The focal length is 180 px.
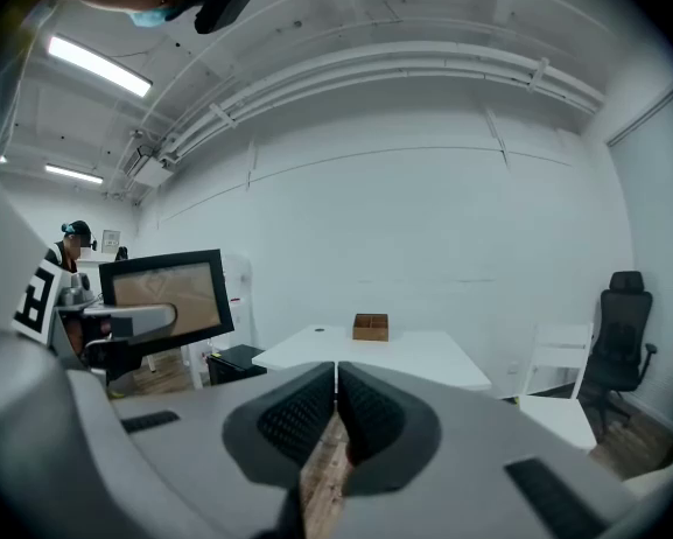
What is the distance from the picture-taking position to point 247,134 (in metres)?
1.93

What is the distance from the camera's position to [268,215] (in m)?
1.67

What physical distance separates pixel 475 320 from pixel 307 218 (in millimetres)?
1573

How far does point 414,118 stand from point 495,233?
124.4 cm

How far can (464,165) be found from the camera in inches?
44.62

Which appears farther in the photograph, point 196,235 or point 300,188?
point 196,235

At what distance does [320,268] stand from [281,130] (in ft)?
5.76

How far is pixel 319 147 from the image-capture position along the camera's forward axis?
1552 mm

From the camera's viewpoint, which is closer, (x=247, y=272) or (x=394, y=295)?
(x=394, y=295)

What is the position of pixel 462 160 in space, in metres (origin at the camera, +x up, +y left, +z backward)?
(0.899, -1.030, -1.140)

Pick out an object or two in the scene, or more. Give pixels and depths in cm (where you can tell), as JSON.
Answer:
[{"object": "white table", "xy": [399, 354], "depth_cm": 73.8}, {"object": "small wooden box", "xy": [370, 324]}]

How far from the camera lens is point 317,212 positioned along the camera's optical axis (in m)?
1.50

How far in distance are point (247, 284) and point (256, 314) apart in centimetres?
32.3

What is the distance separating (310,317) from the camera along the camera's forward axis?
1457mm

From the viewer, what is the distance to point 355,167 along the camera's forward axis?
4.665ft

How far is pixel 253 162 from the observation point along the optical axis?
1816 mm

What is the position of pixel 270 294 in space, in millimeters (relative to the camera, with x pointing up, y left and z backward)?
(-238, 634, -1604)

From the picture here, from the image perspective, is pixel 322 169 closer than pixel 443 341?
No
